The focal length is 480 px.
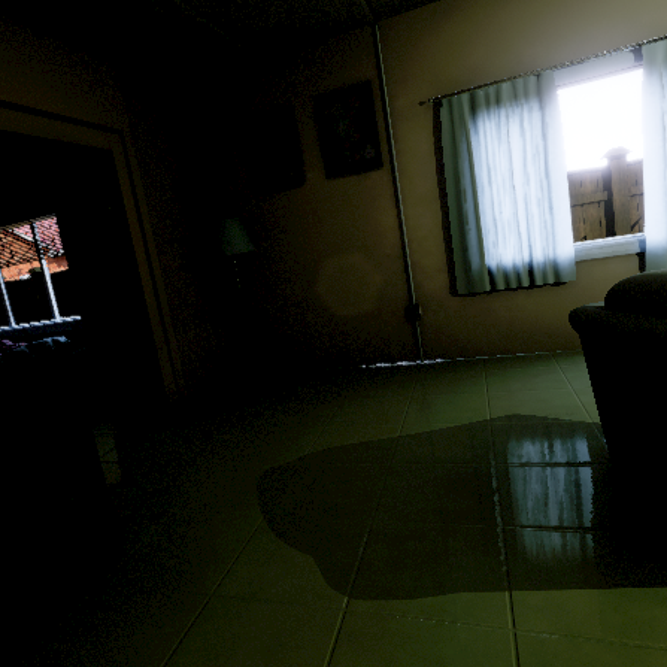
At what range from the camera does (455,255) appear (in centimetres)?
400

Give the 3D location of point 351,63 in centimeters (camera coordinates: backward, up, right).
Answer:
(-390, 222, 13)

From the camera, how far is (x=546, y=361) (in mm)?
3807

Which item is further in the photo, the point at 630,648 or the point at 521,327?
the point at 521,327

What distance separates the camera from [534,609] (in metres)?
1.52

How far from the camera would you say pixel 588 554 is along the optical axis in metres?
1.73

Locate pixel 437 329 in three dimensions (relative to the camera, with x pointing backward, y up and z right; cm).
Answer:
(-422, 4, 88)

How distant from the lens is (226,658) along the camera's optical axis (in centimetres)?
145

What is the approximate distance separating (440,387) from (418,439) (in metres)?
0.89

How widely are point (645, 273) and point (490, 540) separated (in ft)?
3.60

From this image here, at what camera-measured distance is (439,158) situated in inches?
154

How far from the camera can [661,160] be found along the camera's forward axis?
3.51m

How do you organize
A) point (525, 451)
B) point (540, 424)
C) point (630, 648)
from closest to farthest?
point (630, 648) → point (525, 451) → point (540, 424)

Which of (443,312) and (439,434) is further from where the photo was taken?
(443,312)

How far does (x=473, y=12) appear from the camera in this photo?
3616mm

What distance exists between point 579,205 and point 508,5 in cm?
523

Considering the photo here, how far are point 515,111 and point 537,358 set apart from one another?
6.18 feet

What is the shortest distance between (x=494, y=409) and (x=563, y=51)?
2.62m

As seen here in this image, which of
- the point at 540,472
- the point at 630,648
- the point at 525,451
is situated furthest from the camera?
the point at 525,451

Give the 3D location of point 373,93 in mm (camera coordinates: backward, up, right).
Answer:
(-3908, 1969, 315)

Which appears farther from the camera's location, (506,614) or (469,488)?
(469,488)

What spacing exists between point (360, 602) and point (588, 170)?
8135 mm

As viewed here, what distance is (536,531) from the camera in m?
1.87
